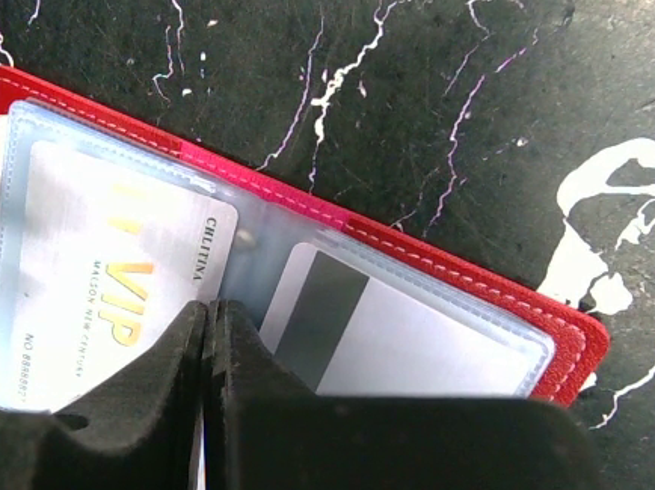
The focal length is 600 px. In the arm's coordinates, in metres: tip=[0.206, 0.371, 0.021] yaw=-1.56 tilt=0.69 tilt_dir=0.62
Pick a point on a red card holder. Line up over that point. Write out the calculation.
Red card holder: pixel (580, 336)
Where the gripper would land: (214, 305)
Offset right in the image ≈ 0.082 m
Offset up in the image ≈ 0.007 m (measured parallel to the ground, though from here the point appears below the landing spot)
Image right, in the arm's axes = (cos(yaw), sin(yaw)) = (cos(-1.56), sin(-1.56)) = (0.011, -1.000)
Image up, in the arm's axes = (-sin(yaw), cos(yaw)) = (1.000, 0.011)
Move = offset right × image right + offset up × image up = 0.082 × (0.011, -1.000) + 0.007 × (1.000, 0.011) = (0.008, -0.082) m
New position = tip + move = (0.206, 0.371) + (0.008, -0.082) = (0.214, 0.289) m
Distance to move = √(0.008² + (-0.082)²) = 0.082 m
Already lined up (within 0.02 m)? 0.082 ≥ 0.02, so no
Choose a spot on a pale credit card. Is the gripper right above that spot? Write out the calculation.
Pale credit card: pixel (124, 246)
Where the gripper would land: (214, 305)
Offset right in the image ≈ -0.025 m
Offset up in the image ≈ 0.012 m
Image right, in the arm's axes = (cos(yaw), sin(yaw)) = (cos(-1.56), sin(-1.56)) = (0.011, -1.000)
Image up, in the arm's axes = (-sin(yaw), cos(yaw)) = (1.000, 0.011)
Move = offset right × image right + offset up × image up = -0.025 × (0.011, -1.000) + 0.012 × (1.000, 0.011) = (0.012, 0.025) m
New position = tip + move = (0.206, 0.371) + (0.012, 0.025) = (0.218, 0.396) m
Distance to move = √(0.012² + 0.025²) = 0.028 m
Lined up (within 0.02 m)? 0.028 ≥ 0.02, so no
